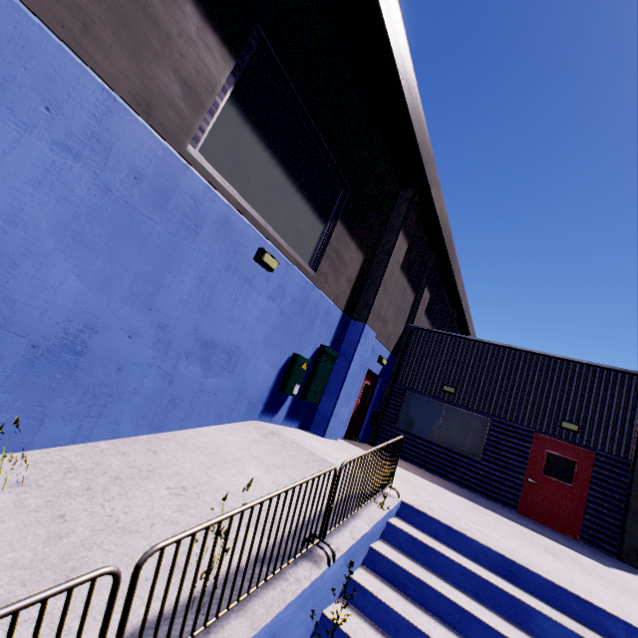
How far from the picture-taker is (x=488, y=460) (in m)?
10.4

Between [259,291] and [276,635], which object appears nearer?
[276,635]

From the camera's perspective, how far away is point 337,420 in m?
9.40

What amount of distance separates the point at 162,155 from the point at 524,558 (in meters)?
7.81

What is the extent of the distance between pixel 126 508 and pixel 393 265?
9.20 metres

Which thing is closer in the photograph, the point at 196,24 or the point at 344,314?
the point at 196,24

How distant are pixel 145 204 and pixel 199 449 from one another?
3805 mm

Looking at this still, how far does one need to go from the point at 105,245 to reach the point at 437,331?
1130 centimetres

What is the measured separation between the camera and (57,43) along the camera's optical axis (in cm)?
346

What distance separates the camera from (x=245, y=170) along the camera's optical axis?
5.88 m

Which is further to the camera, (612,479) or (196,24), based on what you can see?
(612,479)

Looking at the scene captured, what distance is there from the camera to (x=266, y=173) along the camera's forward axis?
6.29 meters

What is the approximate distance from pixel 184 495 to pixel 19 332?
270cm

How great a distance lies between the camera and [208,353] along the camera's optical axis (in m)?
5.85

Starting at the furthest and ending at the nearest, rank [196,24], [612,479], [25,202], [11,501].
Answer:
[612,479] > [196,24] > [25,202] > [11,501]

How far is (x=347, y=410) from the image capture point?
9.80 meters

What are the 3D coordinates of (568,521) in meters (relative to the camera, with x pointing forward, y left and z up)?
(9.05, -7.09, -5.76)

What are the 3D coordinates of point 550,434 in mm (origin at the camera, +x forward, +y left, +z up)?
(9906, -7198, -3576)

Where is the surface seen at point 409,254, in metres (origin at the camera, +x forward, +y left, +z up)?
(11.98, -3.39, 2.41)

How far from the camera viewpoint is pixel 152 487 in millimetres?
3857

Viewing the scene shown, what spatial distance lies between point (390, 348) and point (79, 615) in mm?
10992

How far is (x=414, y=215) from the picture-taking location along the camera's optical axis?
11.1 meters

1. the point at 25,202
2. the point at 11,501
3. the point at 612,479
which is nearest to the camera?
the point at 11,501
